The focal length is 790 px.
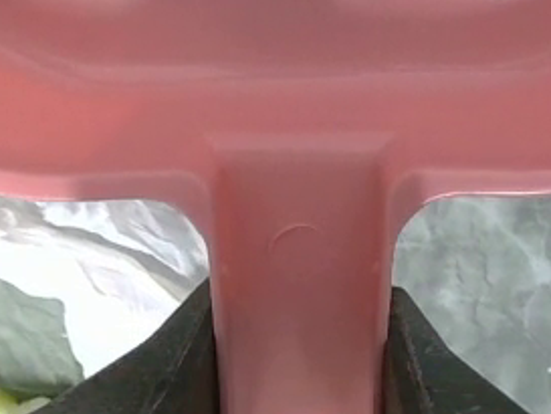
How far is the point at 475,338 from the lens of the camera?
0.686 ft

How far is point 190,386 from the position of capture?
9.5 cm

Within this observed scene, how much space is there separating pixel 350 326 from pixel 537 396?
0.450 feet

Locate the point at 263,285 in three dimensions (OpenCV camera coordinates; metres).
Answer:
(-0.002, 0.011, 0.113)

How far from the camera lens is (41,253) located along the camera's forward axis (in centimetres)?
16.6

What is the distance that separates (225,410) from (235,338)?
1.0 centimetres

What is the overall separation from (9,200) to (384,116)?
8.0cm

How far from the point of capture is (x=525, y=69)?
12.8cm

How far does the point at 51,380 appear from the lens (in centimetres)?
21.4

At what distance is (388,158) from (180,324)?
40 millimetres

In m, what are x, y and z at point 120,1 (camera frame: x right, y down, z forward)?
(-0.025, -0.034, 0.131)

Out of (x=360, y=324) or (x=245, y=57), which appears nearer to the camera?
(x=360, y=324)

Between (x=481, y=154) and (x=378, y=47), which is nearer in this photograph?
(x=481, y=154)

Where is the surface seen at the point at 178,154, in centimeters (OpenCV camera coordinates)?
(-1.4, -0.8, 11.5)

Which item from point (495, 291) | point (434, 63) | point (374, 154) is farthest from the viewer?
point (495, 291)

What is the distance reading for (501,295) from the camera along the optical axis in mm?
199

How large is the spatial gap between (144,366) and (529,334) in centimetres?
13.9

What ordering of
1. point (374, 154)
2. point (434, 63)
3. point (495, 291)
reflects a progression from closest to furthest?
point (374, 154), point (434, 63), point (495, 291)

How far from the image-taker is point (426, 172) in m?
0.108

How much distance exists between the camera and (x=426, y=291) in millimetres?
198

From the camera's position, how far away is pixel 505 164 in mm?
108

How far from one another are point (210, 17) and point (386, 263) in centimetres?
5.1

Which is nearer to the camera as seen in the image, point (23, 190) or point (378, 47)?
point (23, 190)
